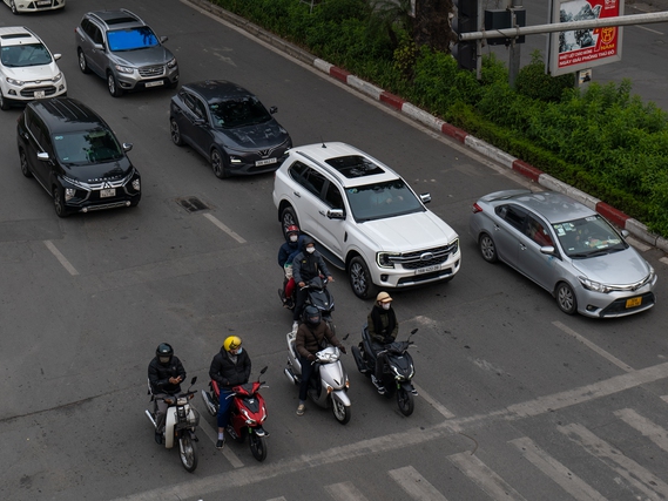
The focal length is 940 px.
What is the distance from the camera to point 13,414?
13160 mm

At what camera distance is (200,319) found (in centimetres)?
1570

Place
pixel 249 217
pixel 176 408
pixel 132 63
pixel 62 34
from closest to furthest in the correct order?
pixel 176 408
pixel 249 217
pixel 132 63
pixel 62 34

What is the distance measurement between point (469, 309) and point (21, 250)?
8.59 m

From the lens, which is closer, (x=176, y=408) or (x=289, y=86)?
(x=176, y=408)

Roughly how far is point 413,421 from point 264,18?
20.8 metres

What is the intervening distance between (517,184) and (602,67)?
33.3ft

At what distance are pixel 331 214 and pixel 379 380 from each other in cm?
400

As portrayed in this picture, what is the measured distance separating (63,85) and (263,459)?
16.6m

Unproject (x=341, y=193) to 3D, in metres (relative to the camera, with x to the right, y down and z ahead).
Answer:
(0.13, -1.04, 16.97)

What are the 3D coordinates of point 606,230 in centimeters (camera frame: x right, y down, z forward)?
(485, -36, 1677)

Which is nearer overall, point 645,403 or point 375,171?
point 645,403

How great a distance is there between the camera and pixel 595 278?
1567cm

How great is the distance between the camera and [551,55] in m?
21.2

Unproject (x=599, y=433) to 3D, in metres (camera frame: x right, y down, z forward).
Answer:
(3.66, 2.53, 12.99)

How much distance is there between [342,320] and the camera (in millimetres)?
15837

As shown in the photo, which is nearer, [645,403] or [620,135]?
[645,403]

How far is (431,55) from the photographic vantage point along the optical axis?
82.1 ft

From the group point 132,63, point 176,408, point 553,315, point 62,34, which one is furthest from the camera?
point 62,34

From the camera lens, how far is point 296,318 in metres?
15.2

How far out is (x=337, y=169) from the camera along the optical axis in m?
17.6

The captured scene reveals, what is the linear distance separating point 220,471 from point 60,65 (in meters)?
19.8

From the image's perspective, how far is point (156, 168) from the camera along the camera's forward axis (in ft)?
71.9
